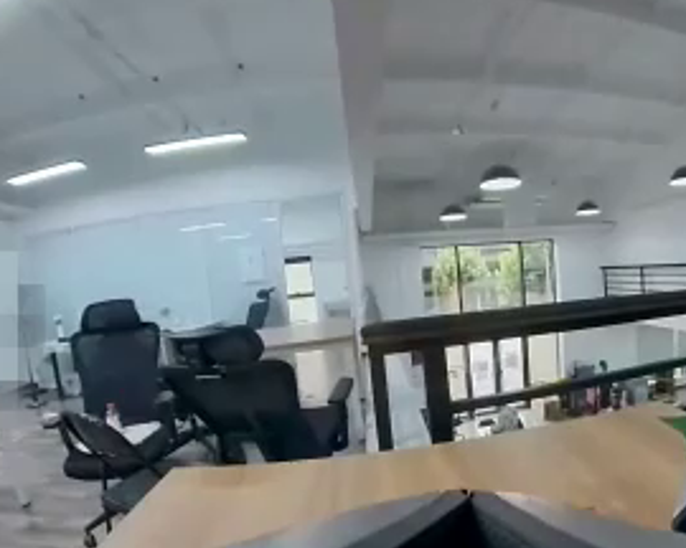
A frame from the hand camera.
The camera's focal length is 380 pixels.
**Camera-wise, the spot at pixel (494, 536) or the spot at pixel (166, 84), which is closer?**
spot at pixel (494, 536)

**Which is the more faraway one, the spot at pixel (268, 82) or the spot at pixel (240, 468)?**
spot at pixel (268, 82)

**How far off is the spot at pixel (633, 252) from whoever took this picture in centimeters? Number only.**
573

**What's the spatial distance between the spot at pixel (532, 214) and the spot at pixel (207, 239) in centimeters? Number only.**
541

